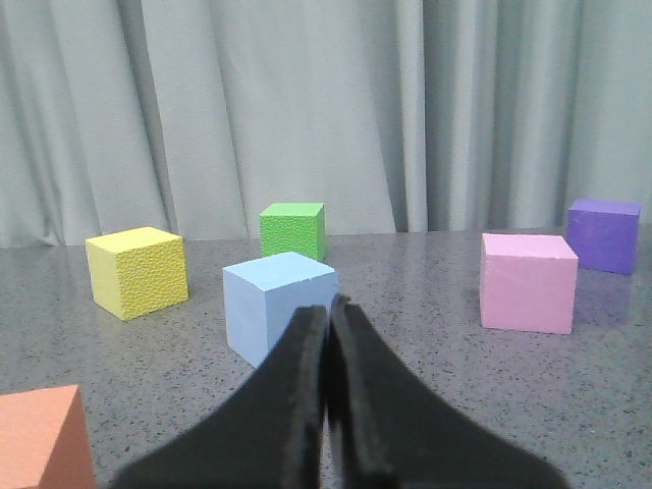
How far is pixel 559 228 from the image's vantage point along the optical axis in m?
0.664

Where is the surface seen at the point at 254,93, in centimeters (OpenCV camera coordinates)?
(-9.1, -16.1, 62.8)

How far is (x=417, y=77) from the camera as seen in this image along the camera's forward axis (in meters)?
0.608

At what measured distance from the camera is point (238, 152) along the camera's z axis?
0.645 m

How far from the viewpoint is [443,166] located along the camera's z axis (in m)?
0.663

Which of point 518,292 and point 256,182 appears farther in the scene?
point 256,182

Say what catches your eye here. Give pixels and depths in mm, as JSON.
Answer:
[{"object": "blue block", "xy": [278, 306], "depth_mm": 319}]

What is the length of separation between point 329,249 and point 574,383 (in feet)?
1.093

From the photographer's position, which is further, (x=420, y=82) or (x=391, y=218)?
(x=391, y=218)

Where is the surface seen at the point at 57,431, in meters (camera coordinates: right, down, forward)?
(-0.098, 0.076, 0.183)

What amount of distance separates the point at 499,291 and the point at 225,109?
0.404 metres

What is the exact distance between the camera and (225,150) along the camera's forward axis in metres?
0.630

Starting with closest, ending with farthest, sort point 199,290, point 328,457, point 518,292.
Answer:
point 328,457, point 518,292, point 199,290

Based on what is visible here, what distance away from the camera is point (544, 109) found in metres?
0.626

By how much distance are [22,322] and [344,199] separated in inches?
14.95

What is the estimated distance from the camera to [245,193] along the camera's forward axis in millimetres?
657

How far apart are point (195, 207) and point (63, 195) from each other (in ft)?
0.544

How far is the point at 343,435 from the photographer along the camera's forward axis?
0.274 feet
